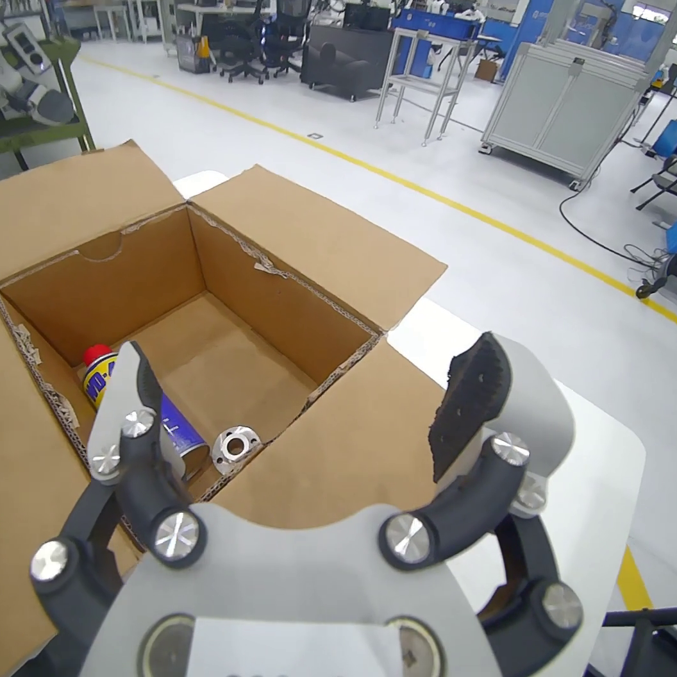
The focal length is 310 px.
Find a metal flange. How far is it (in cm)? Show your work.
Pixel: (234, 448)
Edges: (214, 465), (250, 428)
Apparent span = √((250 − 214)² + (465 − 428)²) = 52 px
Actual span ≈ 5.3 cm
Distance from the camera = focal length × actual span / apparent span = 310 × 5.3 / 52 = 31.6 cm
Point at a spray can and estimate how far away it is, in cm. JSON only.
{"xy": [98, 377], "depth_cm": 31.9}
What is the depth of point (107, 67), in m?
3.958
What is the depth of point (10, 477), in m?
0.178
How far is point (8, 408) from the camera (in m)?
0.204
